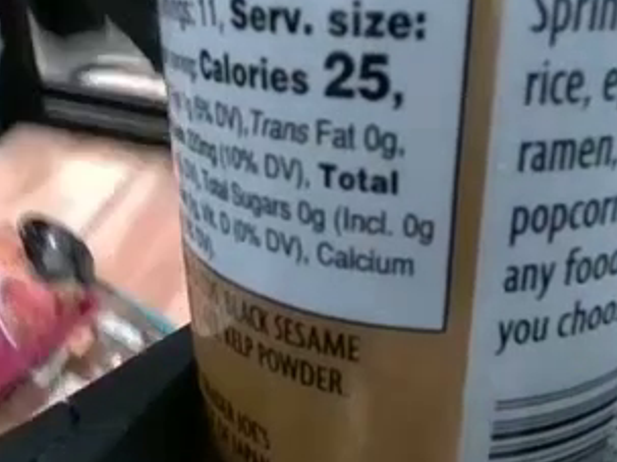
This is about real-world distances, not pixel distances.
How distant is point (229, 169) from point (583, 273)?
0.036 metres

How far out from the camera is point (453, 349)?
0.207ft

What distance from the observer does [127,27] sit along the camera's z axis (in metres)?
0.130

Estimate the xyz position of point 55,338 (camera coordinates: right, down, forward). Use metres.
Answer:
(-0.154, 0.066, 0.413)

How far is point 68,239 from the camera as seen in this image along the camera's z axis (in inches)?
19.39

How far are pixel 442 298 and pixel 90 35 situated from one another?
0.128 m

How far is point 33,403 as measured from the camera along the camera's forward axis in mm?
396

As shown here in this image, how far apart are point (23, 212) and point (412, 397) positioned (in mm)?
548

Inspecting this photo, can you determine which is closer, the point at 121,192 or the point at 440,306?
the point at 440,306

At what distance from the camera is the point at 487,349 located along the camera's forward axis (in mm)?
63

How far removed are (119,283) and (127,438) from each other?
0.443m

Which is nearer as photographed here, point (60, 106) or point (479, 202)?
point (479, 202)

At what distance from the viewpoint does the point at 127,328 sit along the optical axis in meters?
0.420

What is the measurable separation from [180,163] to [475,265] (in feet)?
0.118

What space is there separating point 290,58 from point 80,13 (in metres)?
0.114

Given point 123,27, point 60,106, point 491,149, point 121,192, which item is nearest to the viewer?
point 491,149

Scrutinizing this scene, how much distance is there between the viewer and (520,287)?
6.1 cm

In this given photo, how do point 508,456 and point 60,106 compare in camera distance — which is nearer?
point 508,456

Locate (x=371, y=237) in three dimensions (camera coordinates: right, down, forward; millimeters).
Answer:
(6, 1, 61)

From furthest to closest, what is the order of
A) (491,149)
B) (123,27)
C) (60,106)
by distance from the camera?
1. (60,106)
2. (123,27)
3. (491,149)

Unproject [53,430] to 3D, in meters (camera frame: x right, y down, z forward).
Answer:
(-0.026, 0.021, 0.069)

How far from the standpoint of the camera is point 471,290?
61 mm

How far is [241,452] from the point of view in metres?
0.080
